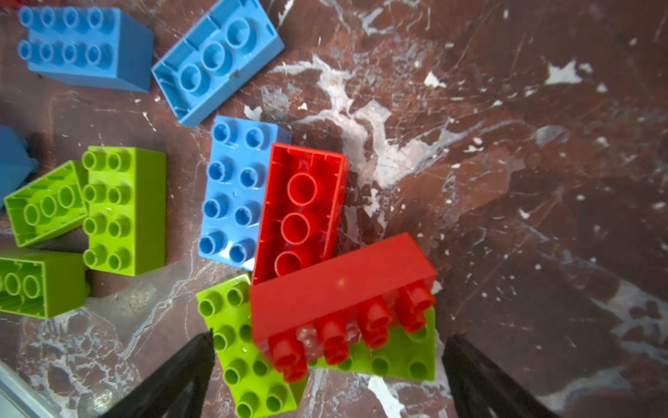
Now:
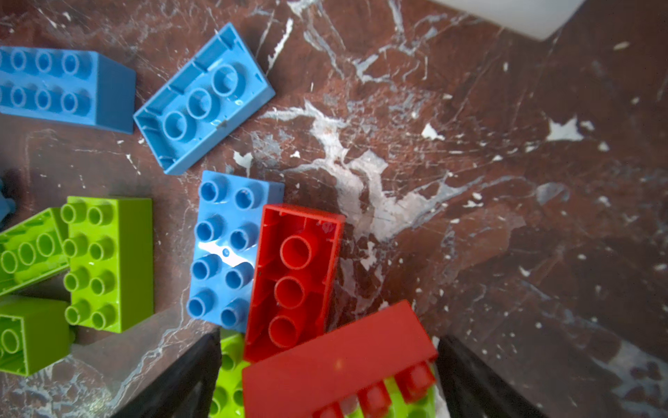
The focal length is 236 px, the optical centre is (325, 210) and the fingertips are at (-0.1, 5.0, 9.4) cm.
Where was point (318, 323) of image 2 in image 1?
[323, 256]
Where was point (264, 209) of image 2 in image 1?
[273, 147]
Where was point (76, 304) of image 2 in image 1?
[94, 248]
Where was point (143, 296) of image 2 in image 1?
[156, 244]
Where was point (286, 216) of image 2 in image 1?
[294, 154]
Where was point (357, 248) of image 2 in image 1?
[361, 196]
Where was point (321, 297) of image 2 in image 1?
[325, 231]
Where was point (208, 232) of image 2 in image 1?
[219, 173]
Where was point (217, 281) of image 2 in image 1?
[227, 220]
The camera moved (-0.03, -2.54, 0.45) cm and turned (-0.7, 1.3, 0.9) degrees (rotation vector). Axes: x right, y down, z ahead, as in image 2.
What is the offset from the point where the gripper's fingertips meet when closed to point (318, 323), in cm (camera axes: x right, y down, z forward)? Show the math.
Match in image 1: (323, 256)
Lens distortion: small
Corrected for the turn = (323, 256) rotated by (0.7, -1.3, -0.9) degrees = (318, 253)
Disparity in y = 253 − 323 = -70 px
Pixels from centre = 253 − 210 = 43 px
Depth = (focal length × move down − pixels from centre × move ahead) / disparity = (236 × (-2.54) − 43 × 0.45) / (-70) = (-599.44 − 19.35) / (-70) = -618.79 / (-70) = 8.8 cm
Right of the camera ≈ -0.2 cm
Down from the camera ≈ 3.9 cm
From the fingertips = (right, down, depth) − fingertips = (-0.2, 3.9, 8.8) − (-0.1, 5.0, 9.4) = (-0.1, -1.1, -0.6) cm
Would the fingertips close on that exact spot? maybe
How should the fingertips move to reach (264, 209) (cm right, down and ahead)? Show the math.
Match in image 1: (273, 147)
Lens distortion: small
Corrected for the turn = (273, 147) rotated by (0.7, -1.3, -0.9) degrees = (266, 144)
Disparity in y = 144 − 209 = -65 px
Pixels from centre = 144 − 210 = -66 px
Depth = (focal length × move down − pixels from centre × move ahead) / disparity = (236 × (-2.54) − (-66) × 0.45) / (-65) = (-599.44 − (-29.7)) / (-65) = -569.74 / (-65) = 8.8 cm
Right of the camera = (x − centre x) × depth / focal length = (264 − 325) × 8.8 / 236 = -2.3 cm
Down from the camera = (y − centre y) × depth / focal length = (209 − 210) × 8.8 / 236 = 0.0 cm
From the fingertips = (right, down, depth) − fingertips = (-2.3, 0.0, 8.8) − (-0.1, 5.0, 9.4) = (-2.2, -5.0, -0.6) cm
Would the fingertips close on that exact spot? no
